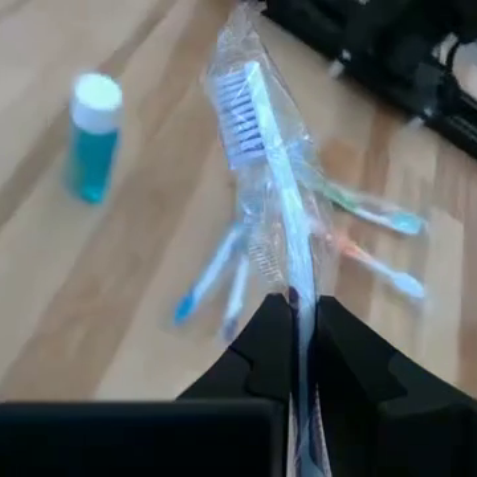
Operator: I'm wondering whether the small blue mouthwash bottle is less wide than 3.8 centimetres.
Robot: Yes.
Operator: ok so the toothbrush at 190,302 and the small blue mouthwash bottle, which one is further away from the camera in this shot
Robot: The toothbrush.
